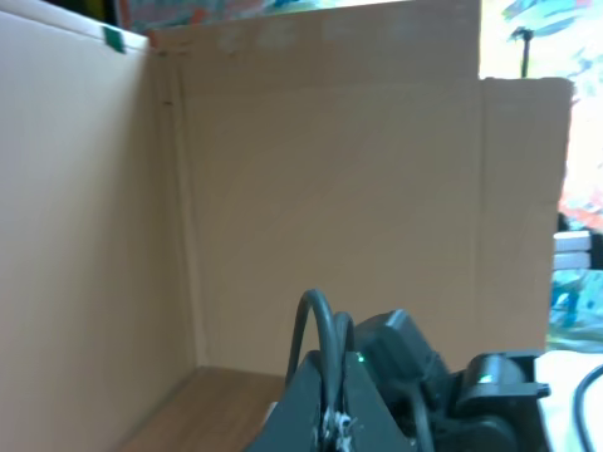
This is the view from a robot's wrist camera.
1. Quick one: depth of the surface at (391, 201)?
80.0 centimeters
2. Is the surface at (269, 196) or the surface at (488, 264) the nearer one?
The surface at (488, 264)
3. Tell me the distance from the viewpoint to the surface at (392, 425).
6.1 centimeters
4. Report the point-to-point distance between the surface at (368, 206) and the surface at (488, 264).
25.9 centimeters
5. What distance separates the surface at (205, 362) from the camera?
105.0 centimeters
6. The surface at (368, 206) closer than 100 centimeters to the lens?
Yes
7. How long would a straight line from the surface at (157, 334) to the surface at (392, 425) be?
92.2 centimeters
